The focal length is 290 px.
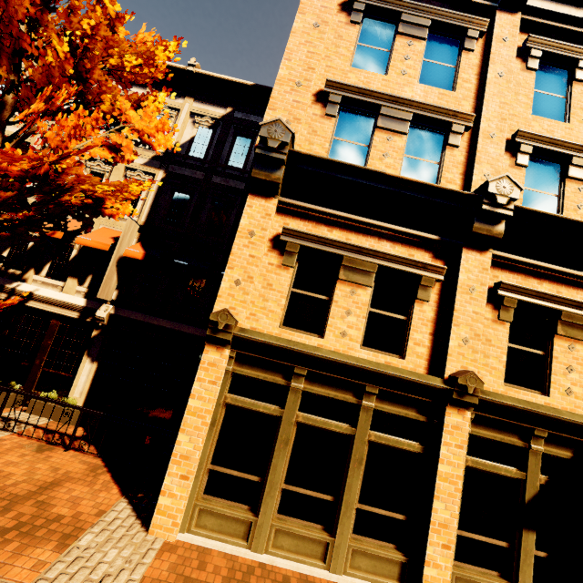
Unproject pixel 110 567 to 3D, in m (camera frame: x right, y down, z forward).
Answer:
(-2.74, 4.18, 4.42)

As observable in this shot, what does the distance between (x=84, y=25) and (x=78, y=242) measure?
6.87 metres

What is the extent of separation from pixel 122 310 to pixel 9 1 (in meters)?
7.82

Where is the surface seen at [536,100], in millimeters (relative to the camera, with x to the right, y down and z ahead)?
(6622, -5148, 7863)

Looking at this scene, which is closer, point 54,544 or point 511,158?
point 54,544

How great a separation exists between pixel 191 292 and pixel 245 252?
196 inches

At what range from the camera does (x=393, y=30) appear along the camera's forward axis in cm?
802

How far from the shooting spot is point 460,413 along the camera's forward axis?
5832mm

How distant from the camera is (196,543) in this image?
5.33 meters

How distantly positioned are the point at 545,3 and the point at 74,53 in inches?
457

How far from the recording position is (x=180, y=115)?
11.7 meters

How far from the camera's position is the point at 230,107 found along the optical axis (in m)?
11.8

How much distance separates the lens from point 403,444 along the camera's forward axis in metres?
5.88

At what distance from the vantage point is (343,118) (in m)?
7.43

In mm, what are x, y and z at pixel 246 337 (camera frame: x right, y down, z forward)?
(-903, 922, 5840)

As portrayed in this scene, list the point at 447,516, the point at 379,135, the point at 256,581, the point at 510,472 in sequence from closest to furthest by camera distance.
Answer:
the point at 256,581 < the point at 447,516 < the point at 510,472 < the point at 379,135

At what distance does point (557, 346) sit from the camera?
255 inches

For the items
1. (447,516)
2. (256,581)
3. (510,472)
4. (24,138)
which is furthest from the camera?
(510,472)

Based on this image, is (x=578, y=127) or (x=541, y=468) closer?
(x=541, y=468)

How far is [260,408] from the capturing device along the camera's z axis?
5.91 meters

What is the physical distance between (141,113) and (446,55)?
8.05 m

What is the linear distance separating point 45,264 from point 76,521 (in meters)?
8.94
